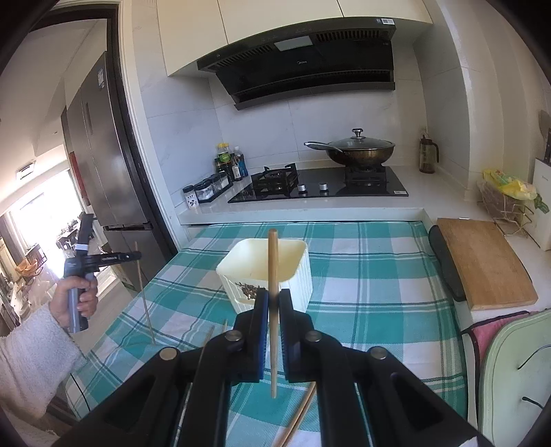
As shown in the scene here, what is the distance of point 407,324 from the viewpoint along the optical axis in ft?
1.044

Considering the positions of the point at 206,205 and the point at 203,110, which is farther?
the point at 203,110

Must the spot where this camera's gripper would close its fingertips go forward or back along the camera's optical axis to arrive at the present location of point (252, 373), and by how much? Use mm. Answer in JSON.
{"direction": "back", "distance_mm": 66}

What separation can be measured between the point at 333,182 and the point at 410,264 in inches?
21.00

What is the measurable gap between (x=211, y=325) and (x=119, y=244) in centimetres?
132.1

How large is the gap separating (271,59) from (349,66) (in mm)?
366

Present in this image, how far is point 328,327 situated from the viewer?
1.215 feet

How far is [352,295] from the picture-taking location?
42.3 centimetres

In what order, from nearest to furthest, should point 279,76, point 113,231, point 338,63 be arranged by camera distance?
1. point 338,63
2. point 279,76
3. point 113,231

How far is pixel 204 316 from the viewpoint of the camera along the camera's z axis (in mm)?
457

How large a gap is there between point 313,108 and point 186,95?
2.316ft

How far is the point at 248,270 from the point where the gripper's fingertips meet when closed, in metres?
0.341

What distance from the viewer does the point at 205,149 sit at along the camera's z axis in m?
1.108

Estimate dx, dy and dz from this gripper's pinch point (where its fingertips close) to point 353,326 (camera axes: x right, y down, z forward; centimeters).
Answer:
(15.4, 13.2, 22.8)

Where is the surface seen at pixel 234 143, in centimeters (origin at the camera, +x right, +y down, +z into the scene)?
(-23.8, -60.5, 124.7)

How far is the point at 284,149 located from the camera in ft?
3.854

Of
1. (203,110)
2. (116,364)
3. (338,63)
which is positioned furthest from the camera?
(203,110)

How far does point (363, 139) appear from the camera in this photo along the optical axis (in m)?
0.763

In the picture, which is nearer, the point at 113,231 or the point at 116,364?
the point at 116,364

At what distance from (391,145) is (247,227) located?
0.665 m

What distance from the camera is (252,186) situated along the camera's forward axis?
3.448 feet

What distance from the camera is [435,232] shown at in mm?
437

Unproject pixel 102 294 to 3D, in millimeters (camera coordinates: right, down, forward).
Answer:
(-2471, 819, 2275)

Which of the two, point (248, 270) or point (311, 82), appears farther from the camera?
point (311, 82)

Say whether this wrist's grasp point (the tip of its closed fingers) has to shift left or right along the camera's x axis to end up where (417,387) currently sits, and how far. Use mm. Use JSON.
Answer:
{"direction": "right", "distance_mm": 46}

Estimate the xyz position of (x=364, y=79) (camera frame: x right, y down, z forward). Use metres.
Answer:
(0.450, -0.768, 0.736)

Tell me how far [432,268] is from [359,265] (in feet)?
0.643
